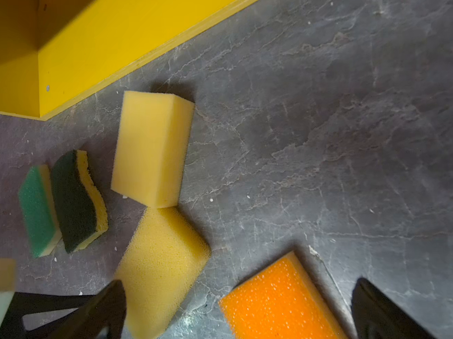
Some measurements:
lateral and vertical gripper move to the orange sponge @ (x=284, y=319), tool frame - 3 cm right; 7 cm down
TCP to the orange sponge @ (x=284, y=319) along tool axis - 4 cm
